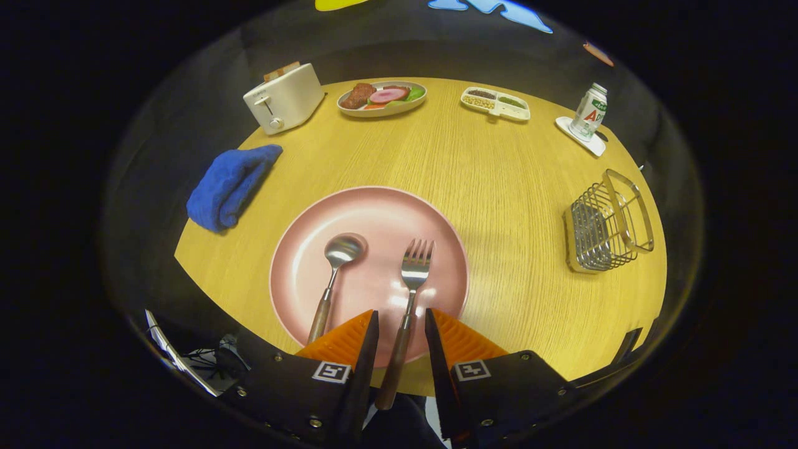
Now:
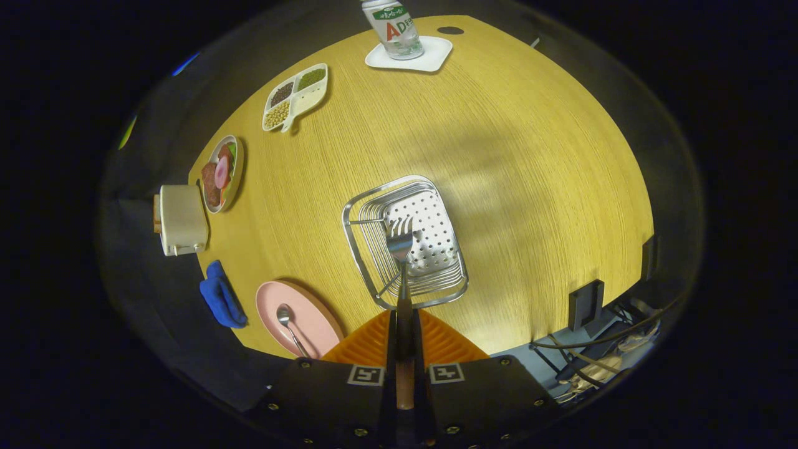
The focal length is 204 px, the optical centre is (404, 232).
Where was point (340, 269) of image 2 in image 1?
hidden
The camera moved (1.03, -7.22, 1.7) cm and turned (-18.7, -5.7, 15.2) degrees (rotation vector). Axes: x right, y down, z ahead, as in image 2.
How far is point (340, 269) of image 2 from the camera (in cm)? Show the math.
Match in image 1: hidden, so can't triangulate
Depth ≈ 27.4 cm
